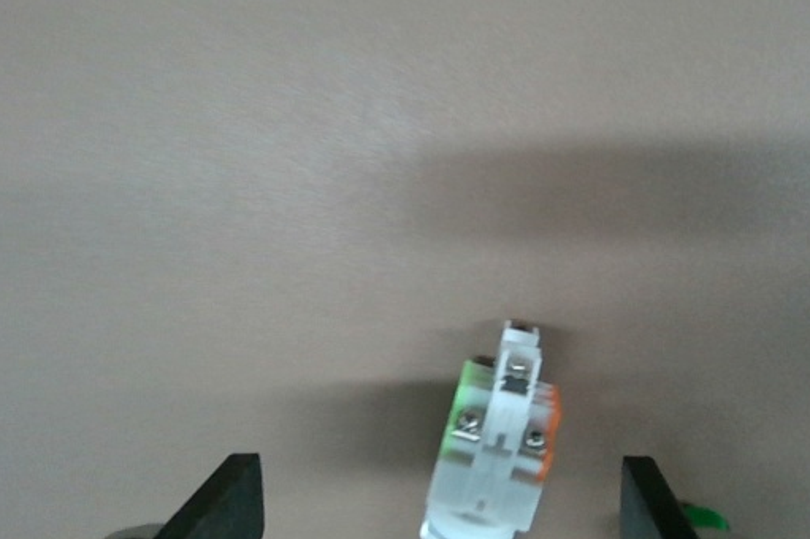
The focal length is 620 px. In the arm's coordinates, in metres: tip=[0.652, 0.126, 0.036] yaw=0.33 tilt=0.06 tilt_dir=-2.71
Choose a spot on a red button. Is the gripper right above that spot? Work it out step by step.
Red button: at (490, 466)
Spot straight below the gripper: (444, 479)
Offset right in the image ≈ 0.012 m
Offset up in the image ≈ 0.004 m
Image right, in the arm's axes = (cos(yaw), sin(yaw)) = (cos(0.33), sin(0.33)) = (0.946, 0.324)
Image up, in the arm's axes = (-sin(yaw), cos(yaw)) = (-0.324, 0.946)
Move = offset right × image right + offset up × image up = 0.012 × (0.946, 0.324) + 0.004 × (-0.324, 0.946) = (0.010, 0.008) m
Target = tip + move = (0.652, 0.126) + (0.010, 0.008) = (0.662, 0.134) m
Distance to move = √(0.010² + 0.008²) = 0.013 m
Lined up (within 0.02 m)? 0.013 < 0.02, so yes
